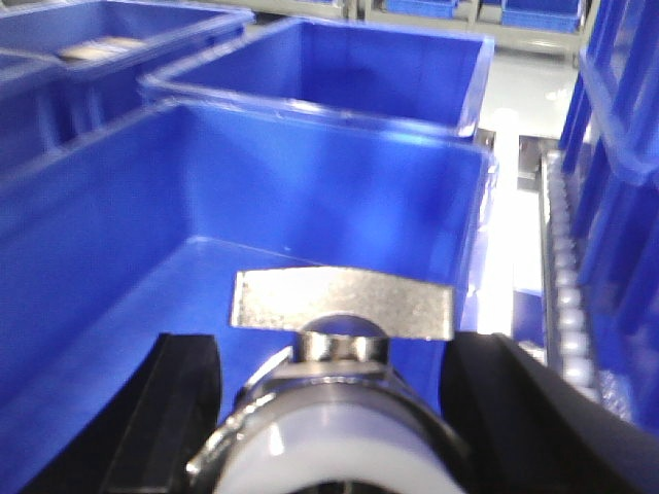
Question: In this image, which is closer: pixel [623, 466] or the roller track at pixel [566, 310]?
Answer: pixel [623, 466]

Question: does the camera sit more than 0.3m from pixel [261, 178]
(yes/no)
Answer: yes

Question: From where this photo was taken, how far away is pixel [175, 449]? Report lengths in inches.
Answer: 3.1

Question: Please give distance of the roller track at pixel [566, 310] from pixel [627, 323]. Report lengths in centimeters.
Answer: 6.4

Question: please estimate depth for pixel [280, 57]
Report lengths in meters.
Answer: 0.816

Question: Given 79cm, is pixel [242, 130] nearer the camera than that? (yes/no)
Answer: yes

